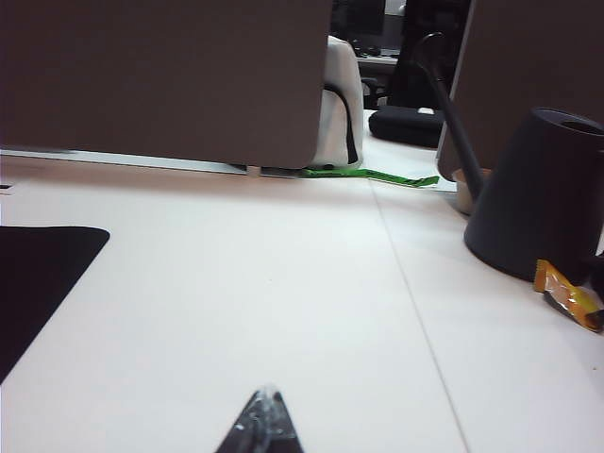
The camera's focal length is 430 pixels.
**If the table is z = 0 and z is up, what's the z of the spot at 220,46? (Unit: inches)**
Around 7.7 inches.

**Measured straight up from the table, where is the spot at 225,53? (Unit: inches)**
Around 7.4 inches.

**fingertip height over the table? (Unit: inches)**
Around 6.6 inches.

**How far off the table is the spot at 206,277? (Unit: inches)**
Around 0.0 inches.

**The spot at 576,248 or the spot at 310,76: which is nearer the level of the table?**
The spot at 576,248.

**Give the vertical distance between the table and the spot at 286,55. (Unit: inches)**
Around 7.6 inches.

